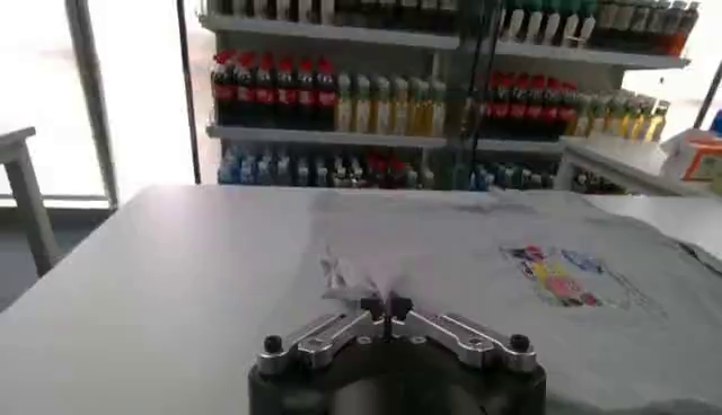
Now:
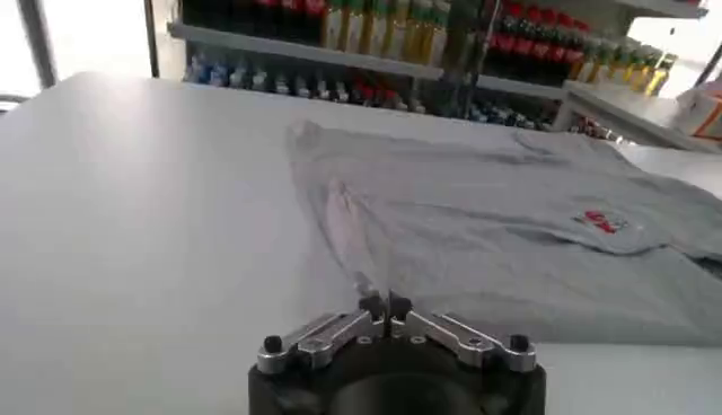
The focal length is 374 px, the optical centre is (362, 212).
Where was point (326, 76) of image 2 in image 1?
[342, 152]
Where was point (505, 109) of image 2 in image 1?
[511, 166]
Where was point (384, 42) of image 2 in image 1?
[389, 122]
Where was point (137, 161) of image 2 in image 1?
[187, 255]
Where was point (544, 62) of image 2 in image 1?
[539, 122]
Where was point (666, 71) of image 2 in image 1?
[662, 117]
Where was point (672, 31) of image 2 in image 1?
[662, 79]
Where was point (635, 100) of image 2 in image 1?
[624, 150]
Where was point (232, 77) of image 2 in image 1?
[260, 164]
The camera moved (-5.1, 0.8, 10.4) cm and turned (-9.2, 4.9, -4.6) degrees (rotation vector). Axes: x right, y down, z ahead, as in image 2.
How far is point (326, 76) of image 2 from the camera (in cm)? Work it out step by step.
Match in image 1: (342, 152)
Lens distortion: small
Without the rotation = (342, 152) rotated by (9.2, -4.9, 4.6) degrees = (316, 85)
Disparity in x = 316 − 326 = -10 px
Pixels from centre = 316 − 362 = -46 px
Depth = (focal length × move right − pixels from centre × move ahead) ÷ disparity = (374 × (-5.1) − (-46) × 10.4) ÷ (-10) = (-1907.4 − (-478.4)) ÷ (-10) = -1429 ÷ (-10) = 142.9 cm
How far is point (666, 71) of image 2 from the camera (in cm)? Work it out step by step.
Match in image 1: (662, 117)
Lens distortion: small
Without the rotation = (662, 117) rotated by (9.2, -4.9, 4.6) degrees = (634, 82)
Disparity in x = 634 − 666 = -32 px
Pixels from centre = 634 − 362 = 272 px
Depth = (focal length × move right − pixels from centre × move ahead) ÷ disparity = (374 × (-5.1) − 272 × 10.4) ÷ (-32) = (-1907.4 − 2828.8) ÷ (-32) = -4736.2 ÷ (-32) = 148.0 cm
